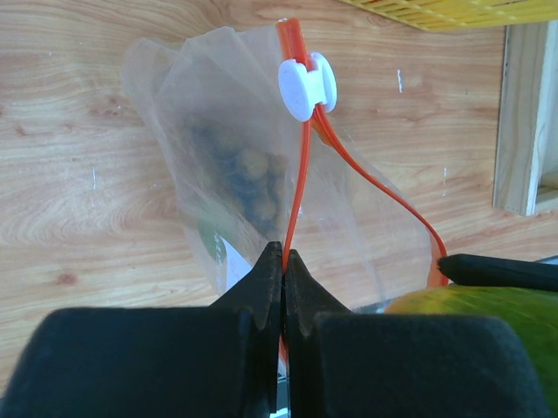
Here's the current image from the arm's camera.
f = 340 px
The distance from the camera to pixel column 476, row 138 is 0.466 meters.
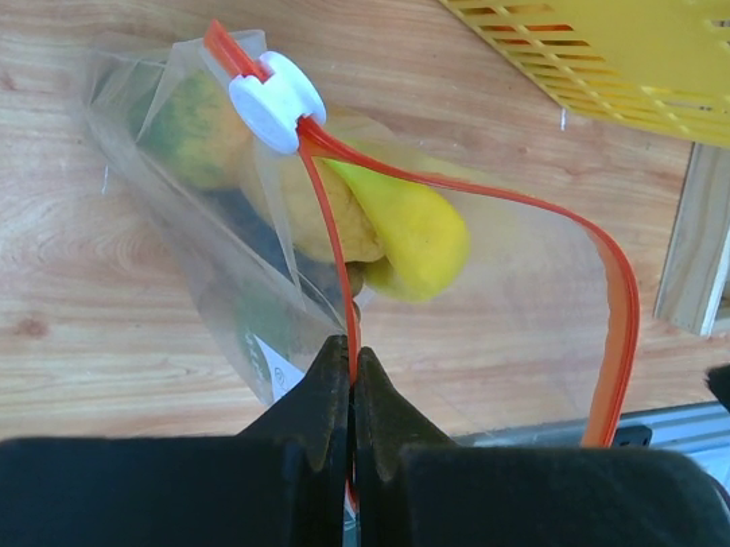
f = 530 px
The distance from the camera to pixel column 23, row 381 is 0.322 meters.
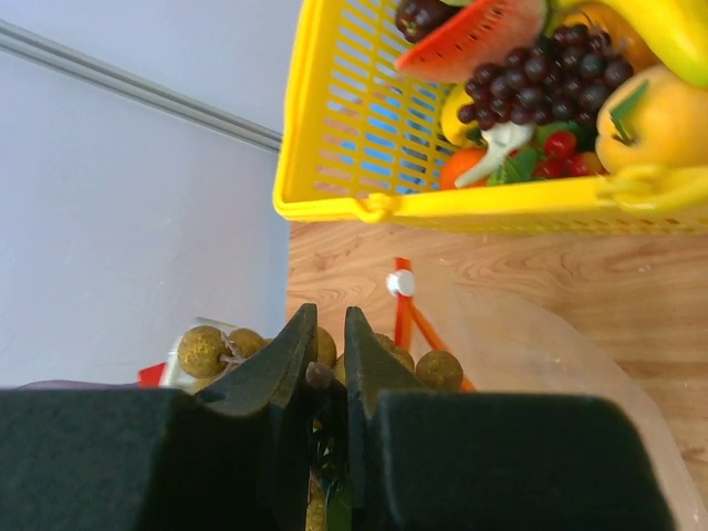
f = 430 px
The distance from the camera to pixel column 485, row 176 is 0.430 meters.
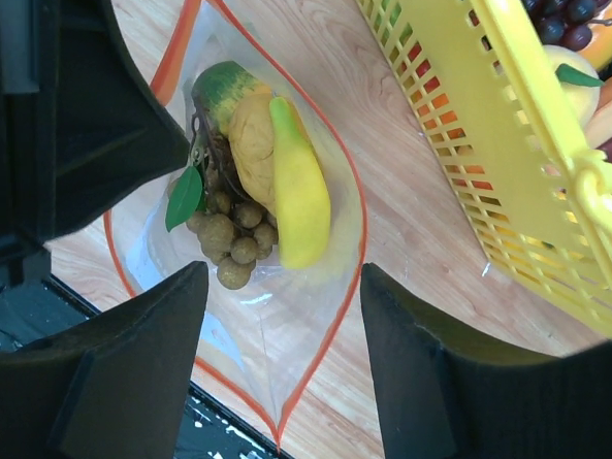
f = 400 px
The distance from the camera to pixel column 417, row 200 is 0.422 meters.
